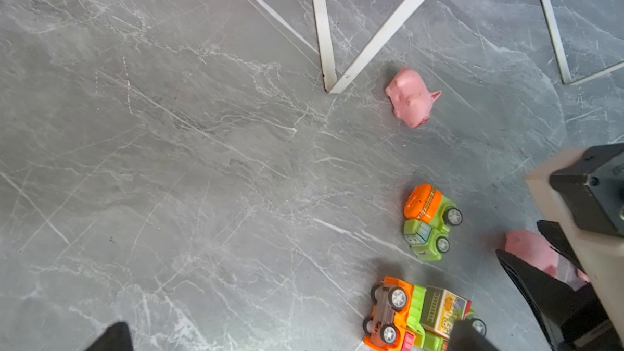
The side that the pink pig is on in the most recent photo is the right.
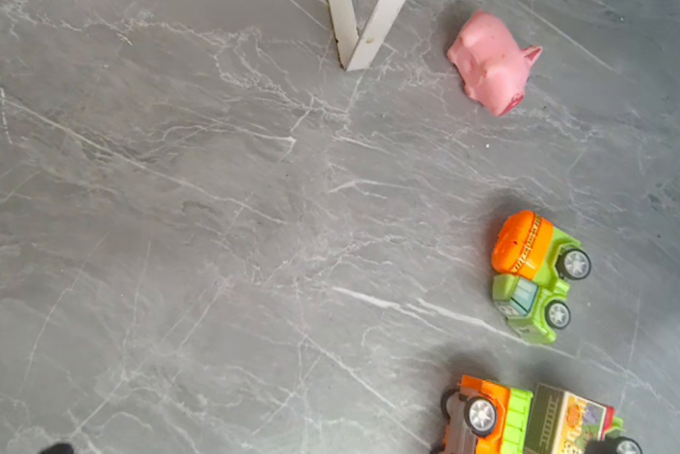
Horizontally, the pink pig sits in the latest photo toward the right.
